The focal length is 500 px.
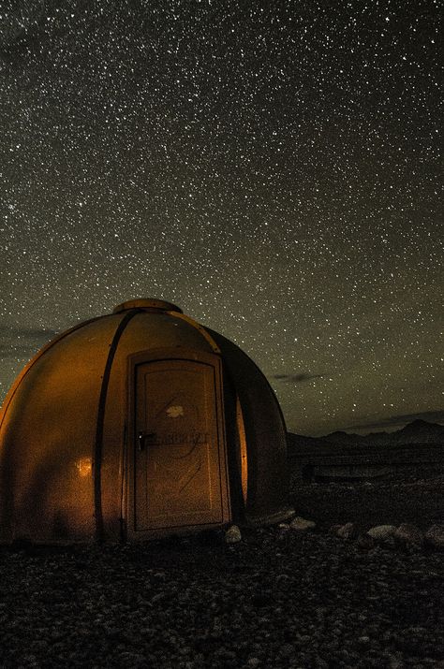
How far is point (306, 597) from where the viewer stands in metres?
4.29

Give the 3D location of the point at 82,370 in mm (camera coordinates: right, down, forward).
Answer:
(-2014, 515, 7191)

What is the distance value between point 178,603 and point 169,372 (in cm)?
338

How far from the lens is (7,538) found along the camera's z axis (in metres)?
6.93

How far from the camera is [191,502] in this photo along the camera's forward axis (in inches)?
266

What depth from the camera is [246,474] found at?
7188 millimetres

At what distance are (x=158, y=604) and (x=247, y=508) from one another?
3013 millimetres

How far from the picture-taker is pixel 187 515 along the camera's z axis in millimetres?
6695

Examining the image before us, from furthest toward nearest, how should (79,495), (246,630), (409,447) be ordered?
(409,447) > (79,495) > (246,630)

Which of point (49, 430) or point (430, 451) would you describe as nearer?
point (49, 430)

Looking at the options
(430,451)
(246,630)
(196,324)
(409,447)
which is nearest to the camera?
(246,630)

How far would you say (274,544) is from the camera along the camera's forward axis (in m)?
6.38

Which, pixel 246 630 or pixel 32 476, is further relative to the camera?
pixel 32 476

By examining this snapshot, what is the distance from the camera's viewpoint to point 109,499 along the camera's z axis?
6.45 meters

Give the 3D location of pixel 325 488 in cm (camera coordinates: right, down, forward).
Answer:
(268, 400, 1285)

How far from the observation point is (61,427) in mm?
6809

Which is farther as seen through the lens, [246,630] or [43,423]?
[43,423]

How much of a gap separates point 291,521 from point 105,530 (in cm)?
285

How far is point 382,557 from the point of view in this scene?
5582 mm

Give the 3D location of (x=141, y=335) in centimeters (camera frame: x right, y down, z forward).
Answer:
(-122, 1, 759)

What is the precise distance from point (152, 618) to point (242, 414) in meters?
3.74

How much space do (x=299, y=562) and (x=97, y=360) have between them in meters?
3.84

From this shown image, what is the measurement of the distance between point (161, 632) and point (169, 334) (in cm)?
460
